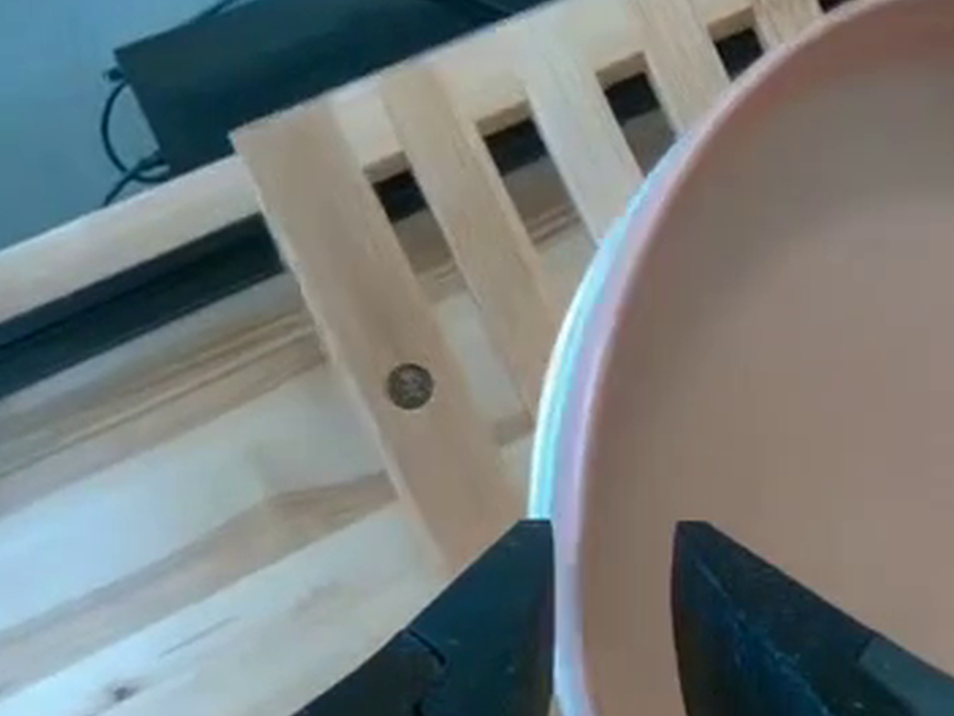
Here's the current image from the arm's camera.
required lateral move for the peach plate @ (947, 402) = Right
forward reach from the jaw tips to the peach plate @ (947, 402) = 68 millimeters
